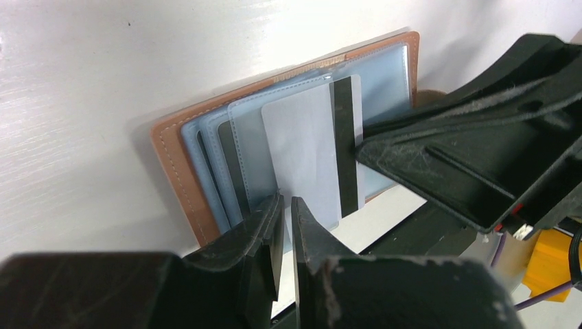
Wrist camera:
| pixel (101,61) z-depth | 3.9 inches |
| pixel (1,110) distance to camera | 3.5 inches |
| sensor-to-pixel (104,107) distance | 4.1 inches |
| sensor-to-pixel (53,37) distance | 3.5 inches |
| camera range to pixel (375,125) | 6.7 inches |
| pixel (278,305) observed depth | 8.2 inches |
